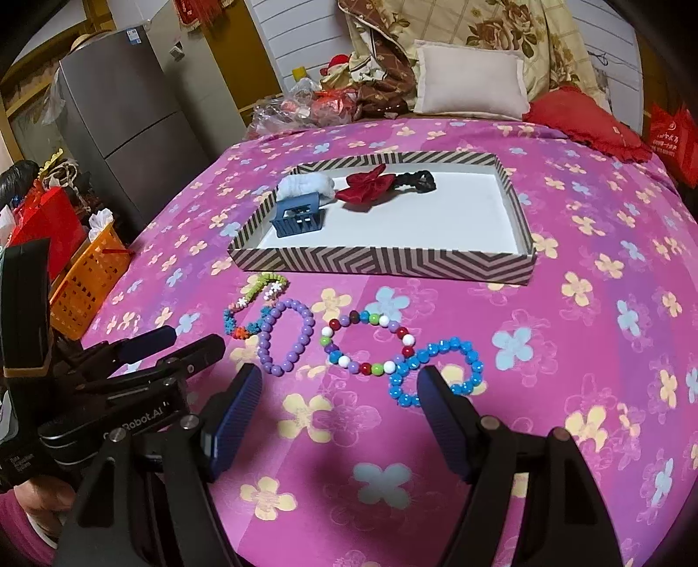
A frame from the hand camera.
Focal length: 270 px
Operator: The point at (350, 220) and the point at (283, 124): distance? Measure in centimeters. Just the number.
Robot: 73.8
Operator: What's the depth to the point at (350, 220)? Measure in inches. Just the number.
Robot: 13.1
